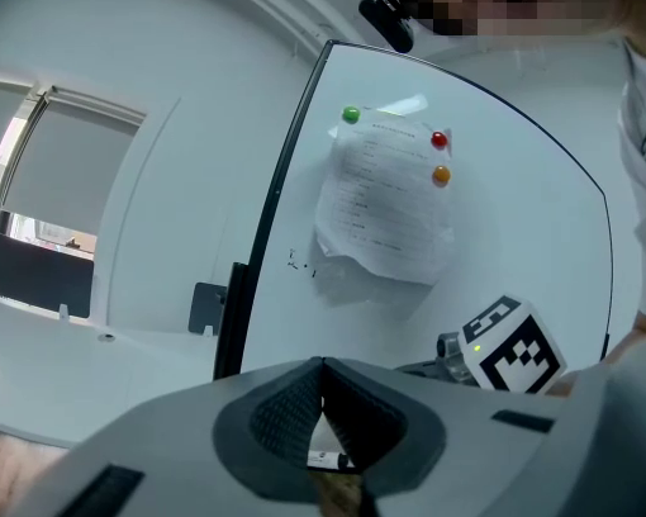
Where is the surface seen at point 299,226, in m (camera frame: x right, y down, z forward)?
(-0.033, -0.046, 0.270)

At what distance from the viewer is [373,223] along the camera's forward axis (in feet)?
0.825

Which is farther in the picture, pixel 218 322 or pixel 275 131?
pixel 275 131

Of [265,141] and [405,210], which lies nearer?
[405,210]

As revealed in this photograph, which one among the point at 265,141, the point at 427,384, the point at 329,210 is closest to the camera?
the point at 427,384

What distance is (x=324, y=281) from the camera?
26.2 centimetres

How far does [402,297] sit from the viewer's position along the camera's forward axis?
0.855ft

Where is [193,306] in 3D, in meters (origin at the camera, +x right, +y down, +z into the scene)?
(-0.597, 0.218, 0.764)

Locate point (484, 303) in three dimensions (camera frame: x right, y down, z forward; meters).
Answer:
(0.269, 0.074, 0.260)

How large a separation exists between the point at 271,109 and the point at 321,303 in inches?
51.00

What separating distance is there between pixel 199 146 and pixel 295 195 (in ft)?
2.916

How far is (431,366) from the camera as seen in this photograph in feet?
0.576

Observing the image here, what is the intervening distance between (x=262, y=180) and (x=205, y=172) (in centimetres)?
31.8

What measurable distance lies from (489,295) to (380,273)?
0.215m

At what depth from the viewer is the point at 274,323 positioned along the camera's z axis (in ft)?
0.839

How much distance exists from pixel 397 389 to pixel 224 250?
3.292 ft

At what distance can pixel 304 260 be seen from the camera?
26.5 cm

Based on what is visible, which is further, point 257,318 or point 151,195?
point 151,195

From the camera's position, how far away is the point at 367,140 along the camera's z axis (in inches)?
11.22

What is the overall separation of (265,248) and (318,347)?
0.522 feet

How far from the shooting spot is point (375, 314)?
0.846 feet

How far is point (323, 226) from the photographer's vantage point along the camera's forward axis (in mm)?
232

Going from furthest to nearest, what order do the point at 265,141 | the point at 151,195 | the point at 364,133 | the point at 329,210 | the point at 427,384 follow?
the point at 265,141, the point at 151,195, the point at 364,133, the point at 329,210, the point at 427,384
